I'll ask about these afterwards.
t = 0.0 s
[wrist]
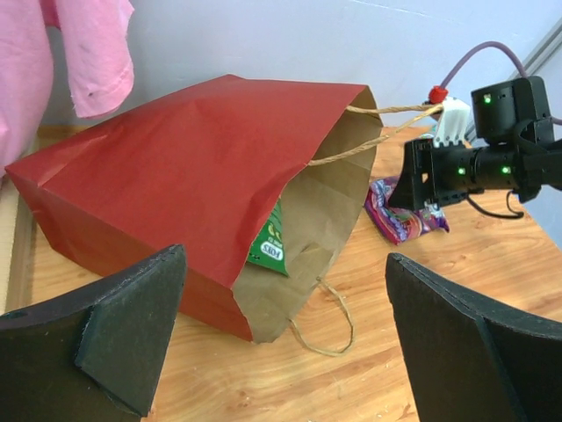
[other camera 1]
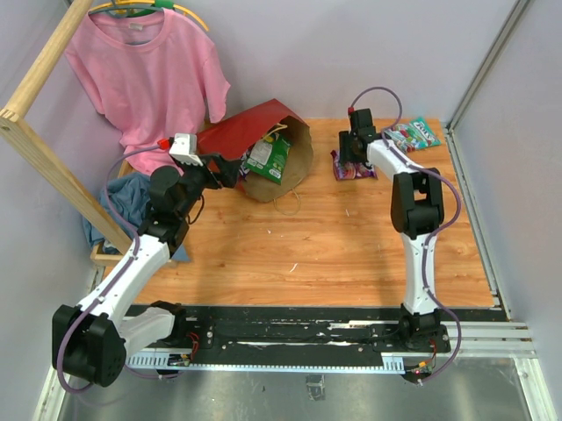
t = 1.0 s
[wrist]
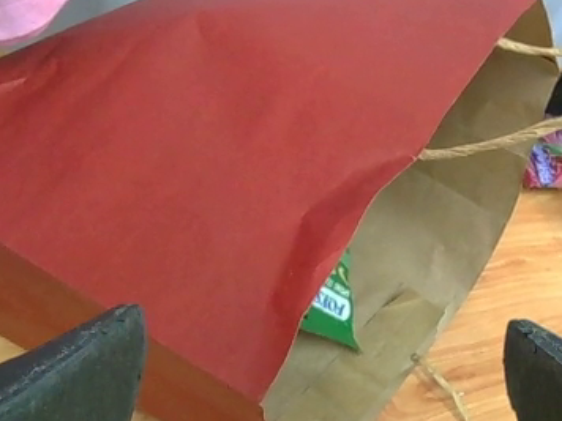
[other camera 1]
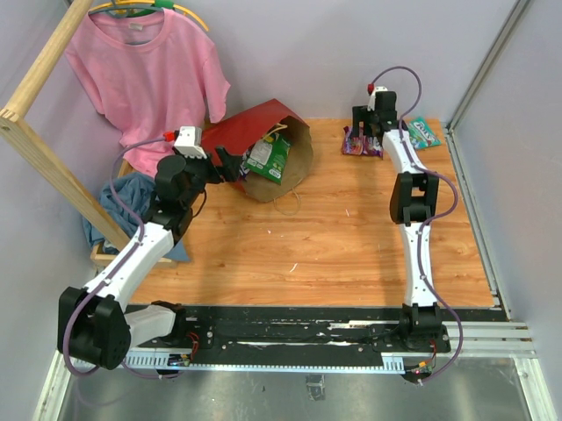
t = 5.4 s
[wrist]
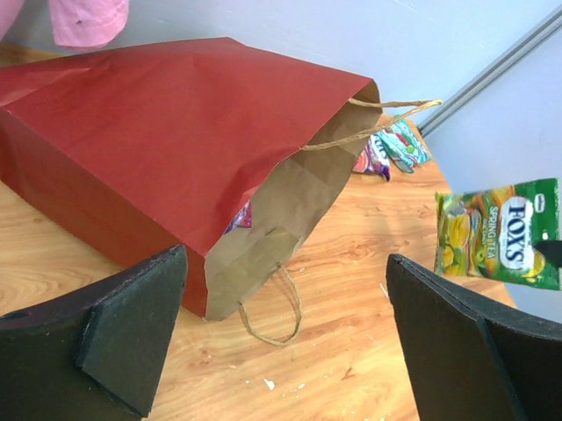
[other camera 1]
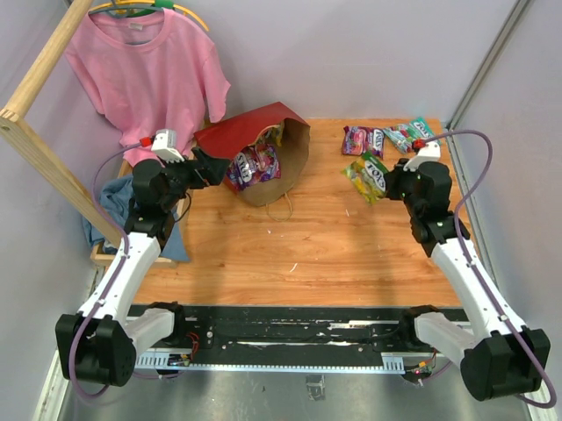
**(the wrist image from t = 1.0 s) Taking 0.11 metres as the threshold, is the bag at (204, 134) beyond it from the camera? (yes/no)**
yes

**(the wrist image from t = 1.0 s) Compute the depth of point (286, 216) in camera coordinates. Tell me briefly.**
Looks like 0.241 metres.

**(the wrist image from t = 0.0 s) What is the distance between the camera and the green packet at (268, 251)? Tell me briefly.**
Around 0.444 metres.

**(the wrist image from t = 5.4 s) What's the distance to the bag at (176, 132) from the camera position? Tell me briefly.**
That's 0.276 metres.

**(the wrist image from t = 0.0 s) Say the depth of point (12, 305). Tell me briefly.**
0.312 metres, roughly.

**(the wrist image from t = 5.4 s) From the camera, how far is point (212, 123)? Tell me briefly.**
Depth: 0.281 metres.

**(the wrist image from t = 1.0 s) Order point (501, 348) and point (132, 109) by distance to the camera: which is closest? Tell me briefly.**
Going with point (132, 109).

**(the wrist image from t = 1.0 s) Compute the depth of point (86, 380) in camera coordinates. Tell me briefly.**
The depth is 0.115 metres.

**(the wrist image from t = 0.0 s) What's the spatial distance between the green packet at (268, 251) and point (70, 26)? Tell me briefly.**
Roughly 0.303 metres.

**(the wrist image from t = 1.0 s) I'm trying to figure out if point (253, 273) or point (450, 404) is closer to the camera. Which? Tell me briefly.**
Closer: point (253, 273)

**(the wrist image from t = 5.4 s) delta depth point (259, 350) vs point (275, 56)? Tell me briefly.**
My estimate is 0.073 metres.

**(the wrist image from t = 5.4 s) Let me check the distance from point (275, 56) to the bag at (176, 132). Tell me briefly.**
Straight line: 0.127 metres.

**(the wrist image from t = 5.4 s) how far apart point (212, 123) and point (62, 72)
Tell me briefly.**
Close to 0.140 metres.

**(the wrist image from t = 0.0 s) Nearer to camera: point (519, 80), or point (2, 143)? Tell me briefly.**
I'd say point (2, 143).

